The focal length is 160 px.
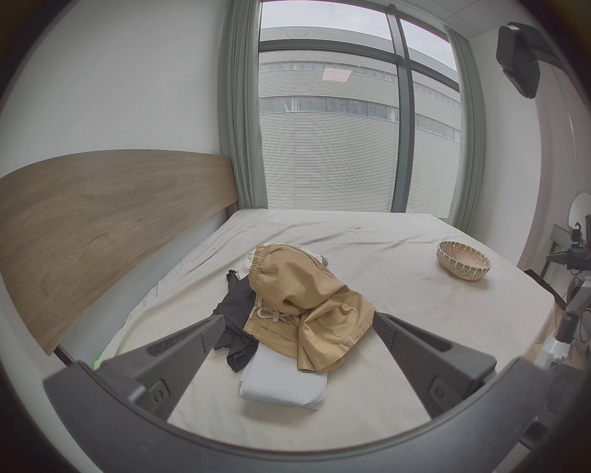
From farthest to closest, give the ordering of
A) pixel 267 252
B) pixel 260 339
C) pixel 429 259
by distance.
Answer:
pixel 429 259, pixel 267 252, pixel 260 339

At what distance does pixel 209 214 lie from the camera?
0.897 meters

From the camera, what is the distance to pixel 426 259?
616 millimetres

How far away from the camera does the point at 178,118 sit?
0.603 metres

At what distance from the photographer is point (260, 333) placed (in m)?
0.301

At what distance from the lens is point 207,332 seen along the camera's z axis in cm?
7.1

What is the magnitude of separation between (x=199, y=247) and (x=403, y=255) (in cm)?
99.9

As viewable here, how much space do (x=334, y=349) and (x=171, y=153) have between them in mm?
935

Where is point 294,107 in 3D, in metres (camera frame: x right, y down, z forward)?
(-0.002, -1.167, 1.192)

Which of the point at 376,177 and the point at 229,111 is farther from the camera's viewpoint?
the point at 376,177

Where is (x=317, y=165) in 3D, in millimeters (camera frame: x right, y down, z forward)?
(206, -663, 1393)

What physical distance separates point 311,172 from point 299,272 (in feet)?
4.235

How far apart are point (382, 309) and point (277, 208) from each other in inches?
51.25

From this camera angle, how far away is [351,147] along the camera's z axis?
1.323m

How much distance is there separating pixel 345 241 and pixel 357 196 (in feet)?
2.929

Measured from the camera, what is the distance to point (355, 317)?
348 millimetres

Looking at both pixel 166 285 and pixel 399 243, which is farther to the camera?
pixel 399 243

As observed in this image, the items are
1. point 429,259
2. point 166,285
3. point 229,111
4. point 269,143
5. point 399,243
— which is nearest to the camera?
point 166,285

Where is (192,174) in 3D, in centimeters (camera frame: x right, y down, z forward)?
(-55.2, -33.6, 73.5)

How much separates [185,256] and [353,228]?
3.213 ft

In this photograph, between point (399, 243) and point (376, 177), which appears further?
point (376, 177)

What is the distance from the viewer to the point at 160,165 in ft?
1.651

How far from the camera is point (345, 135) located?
4.199ft
